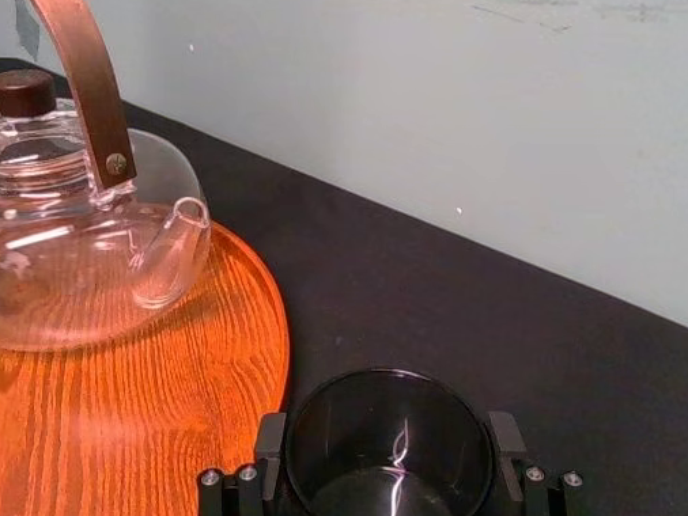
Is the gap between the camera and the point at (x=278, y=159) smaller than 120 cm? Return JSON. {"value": true}
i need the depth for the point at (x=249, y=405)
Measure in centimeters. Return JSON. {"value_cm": 25.4}
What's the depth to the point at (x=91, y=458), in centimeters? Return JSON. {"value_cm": 23.1}
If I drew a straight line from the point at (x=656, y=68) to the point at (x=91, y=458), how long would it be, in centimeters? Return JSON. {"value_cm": 33.1}
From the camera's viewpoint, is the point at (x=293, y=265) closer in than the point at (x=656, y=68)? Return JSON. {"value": false}
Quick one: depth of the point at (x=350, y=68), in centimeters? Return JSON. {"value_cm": 40.0}
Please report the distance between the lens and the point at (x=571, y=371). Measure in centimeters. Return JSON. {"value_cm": 27.5}
